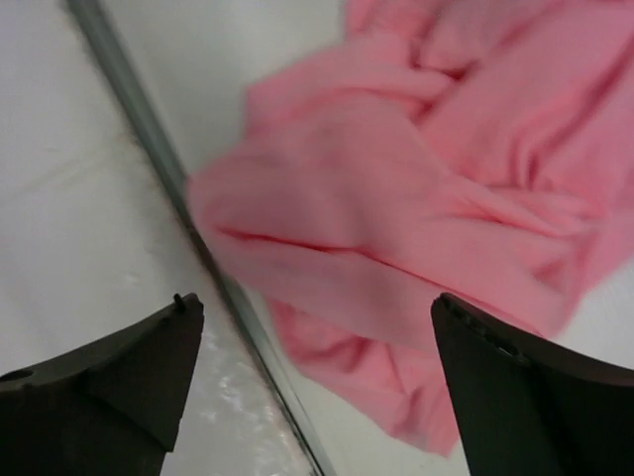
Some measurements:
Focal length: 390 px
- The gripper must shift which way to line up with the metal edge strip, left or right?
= left
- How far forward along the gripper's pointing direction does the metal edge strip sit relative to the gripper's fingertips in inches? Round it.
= 8
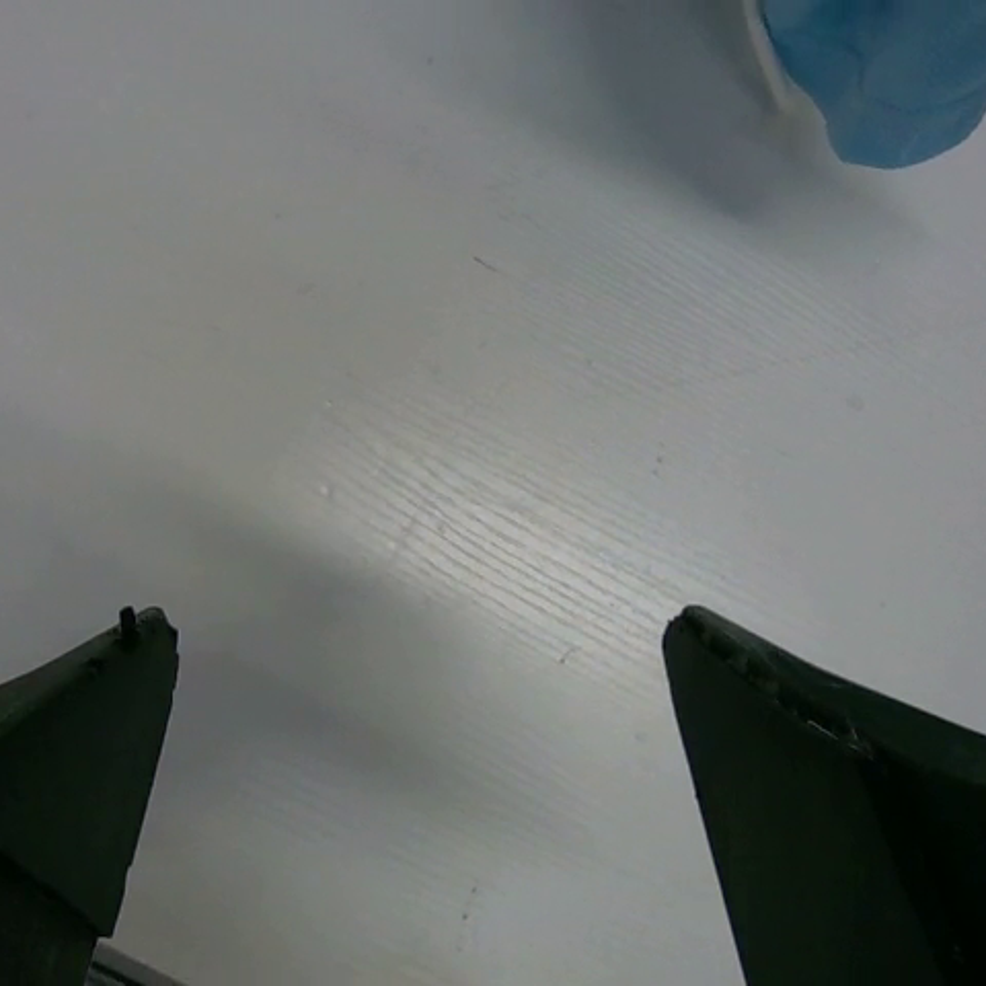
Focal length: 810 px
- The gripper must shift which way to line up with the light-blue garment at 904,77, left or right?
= right
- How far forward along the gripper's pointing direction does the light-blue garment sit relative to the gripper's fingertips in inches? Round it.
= 6
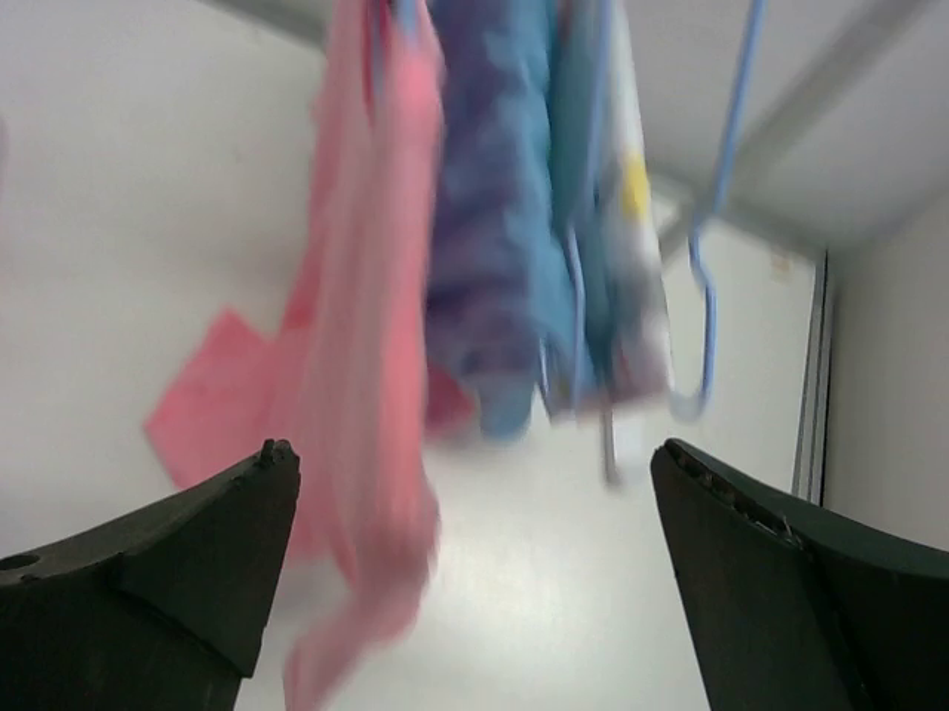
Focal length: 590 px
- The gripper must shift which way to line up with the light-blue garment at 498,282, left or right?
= right
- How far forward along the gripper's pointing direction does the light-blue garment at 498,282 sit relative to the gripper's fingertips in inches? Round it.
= 5
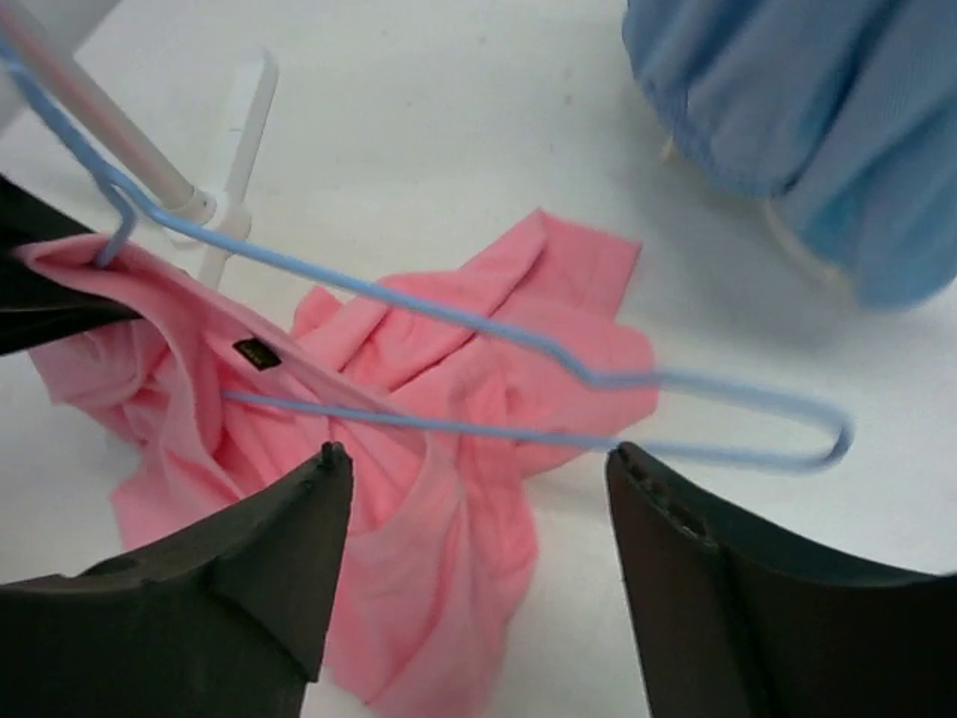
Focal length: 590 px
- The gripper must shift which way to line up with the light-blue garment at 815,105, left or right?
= right
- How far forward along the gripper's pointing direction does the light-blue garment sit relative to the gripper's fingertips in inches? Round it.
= 5
